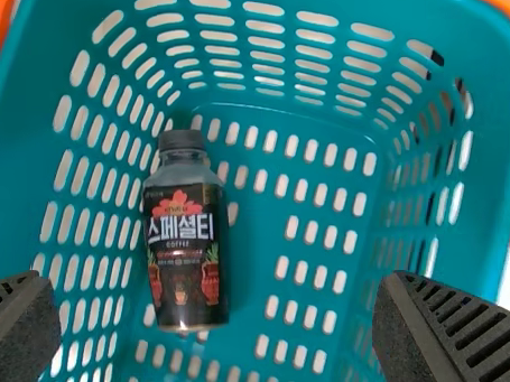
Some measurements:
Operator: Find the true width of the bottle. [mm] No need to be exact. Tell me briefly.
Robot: 66 mm or so.
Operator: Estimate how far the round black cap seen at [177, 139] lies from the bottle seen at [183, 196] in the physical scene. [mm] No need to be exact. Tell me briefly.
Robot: It's about 52 mm.
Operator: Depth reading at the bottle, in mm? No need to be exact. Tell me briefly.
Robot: The camera is 344 mm from the bottle.
